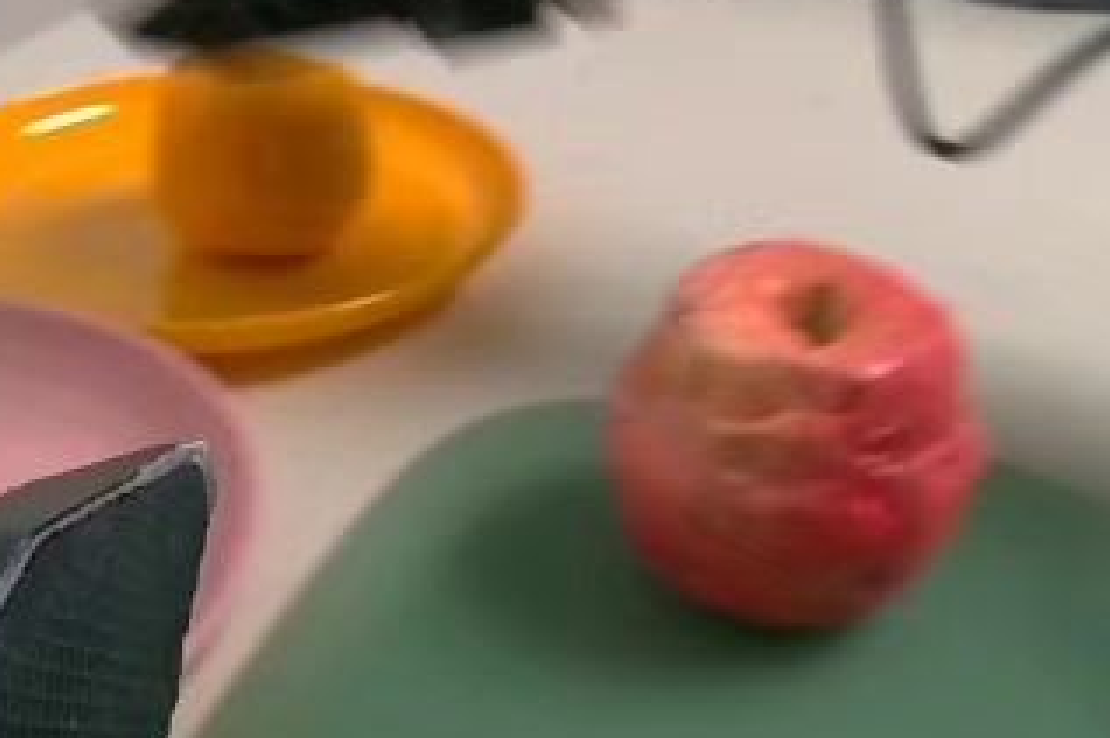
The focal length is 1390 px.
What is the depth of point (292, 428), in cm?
34.6
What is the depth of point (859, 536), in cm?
25.8
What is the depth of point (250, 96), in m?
0.376
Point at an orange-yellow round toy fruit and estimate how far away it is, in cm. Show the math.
Pixel: (260, 131)
Edges: (155, 153), (369, 153)
Apparent size = 369 − 155 = 214 px
True size ≈ 6.0 cm
Distance from the camera = focal length × true size / apparent size = 1390 × 6.0 / 214 = 39.0 cm
